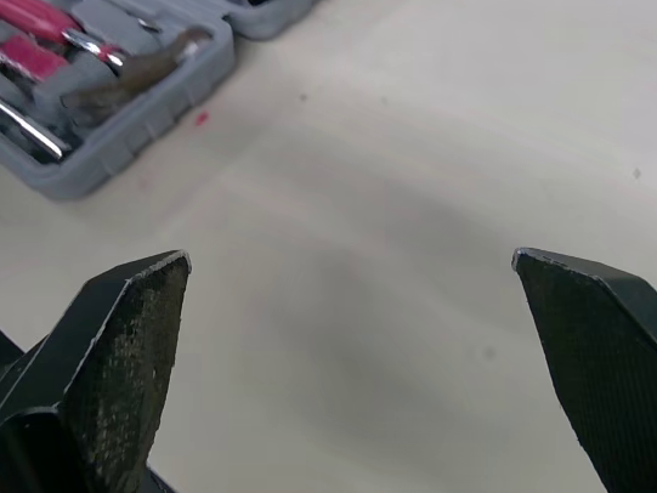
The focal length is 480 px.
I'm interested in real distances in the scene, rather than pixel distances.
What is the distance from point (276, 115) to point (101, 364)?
17.4 centimetres

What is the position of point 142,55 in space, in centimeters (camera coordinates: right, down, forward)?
(-9.0, -9.2, 22.3)

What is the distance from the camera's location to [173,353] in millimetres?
89

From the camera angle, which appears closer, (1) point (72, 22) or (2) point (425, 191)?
(2) point (425, 191)

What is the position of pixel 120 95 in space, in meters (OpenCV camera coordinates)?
(-0.092, -0.067, 0.204)

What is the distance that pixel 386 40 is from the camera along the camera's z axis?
23.7cm

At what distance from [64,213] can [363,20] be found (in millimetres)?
174

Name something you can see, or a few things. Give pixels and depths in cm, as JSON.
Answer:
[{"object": "case", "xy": [74, 68], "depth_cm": 22.2}]

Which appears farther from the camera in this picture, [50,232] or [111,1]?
[111,1]

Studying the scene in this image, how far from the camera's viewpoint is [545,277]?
91 millimetres

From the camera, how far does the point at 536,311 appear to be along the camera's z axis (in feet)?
0.315

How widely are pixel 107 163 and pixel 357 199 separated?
0.352 feet

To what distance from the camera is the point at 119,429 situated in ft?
0.209

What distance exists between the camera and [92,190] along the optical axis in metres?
0.200

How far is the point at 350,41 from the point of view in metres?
0.238

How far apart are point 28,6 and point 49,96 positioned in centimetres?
7.6

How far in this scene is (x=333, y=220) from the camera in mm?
186
